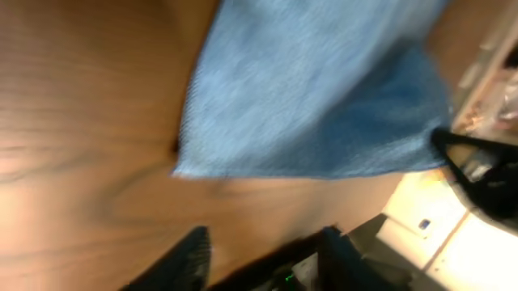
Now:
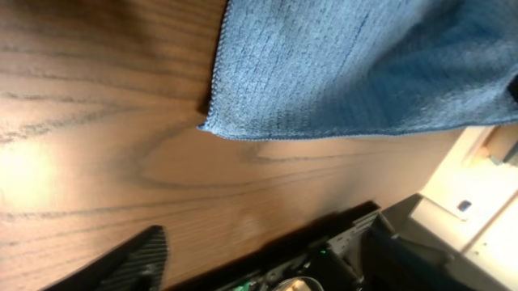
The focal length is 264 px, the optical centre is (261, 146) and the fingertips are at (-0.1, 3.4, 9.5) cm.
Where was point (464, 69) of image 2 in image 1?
[389, 125]
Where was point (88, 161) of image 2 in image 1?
[58, 204]
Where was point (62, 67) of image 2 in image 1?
[39, 122]
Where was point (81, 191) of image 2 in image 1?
[47, 233]
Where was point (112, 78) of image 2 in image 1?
[85, 130]
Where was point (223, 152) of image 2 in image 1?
[189, 190]
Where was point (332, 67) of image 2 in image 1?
[288, 113]
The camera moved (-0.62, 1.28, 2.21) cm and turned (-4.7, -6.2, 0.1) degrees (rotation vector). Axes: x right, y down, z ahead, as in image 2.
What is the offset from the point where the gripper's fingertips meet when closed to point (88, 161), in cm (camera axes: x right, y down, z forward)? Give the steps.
Same point in image 1: (58, 204)
Lens distortion: small
Without the rotation = (58, 204) rotated by (4.7, 6.2, -0.1) degrees = (103, 179)
Parallax in y = 179 − 161 = 18 px
Pixels from centre = 179 − 146 = 33 px
Depth = (focal length × move down − pixels from centre × move ahead) / parallax = (264 × 1.28 − 33 × 2.21) / 18 = (337.92 − 72.93) / 18 = 264.99 / 18 = 14.7 cm
Right of the camera = (x − centre x) × depth / focal length = (88 − 261) × 14.7 / 264 = -9.6 cm
Down from the camera = (y − centre y) × depth / focal length = (161 − 146) × 14.7 / 264 = 0.8 cm
From the fingertips = (right, down, depth) − fingertips = (-9.6, 0.8, 14.7) − (-0.1, 3.4, 9.5) = (-9.5, -2.6, 5.2) cm
Would the fingertips close on that exact spot? no
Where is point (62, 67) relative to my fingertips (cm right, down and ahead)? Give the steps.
Same point in image 1: (39, 122)
Lens distortion: small
Without the rotation = (39, 122) rotated by (4.7, 6.2, -0.1) degrees = (82, 103)
Parallax in y = 103 − 67 = 36 px
Pixels from centre = 103 − 146 = -43 px
Depth = (focal length × move down − pixels from centre × move ahead) / parallax = (264 × 1.28 − (-43) × 2.21) / 36 = (337.92 − (-95.03)) / 36 = 432.95 / 36 = 12.0 cm
Right of the camera ≈ -9.2 cm
Down from the camera ≈ -3.6 cm
From the fingertips = (right, down, depth) − fingertips = (-9.2, -3.6, 12.0) − (-0.1, 3.4, 9.5) = (-9.1, -7.0, 2.5) cm
Would the fingertips close on that exact spot? no
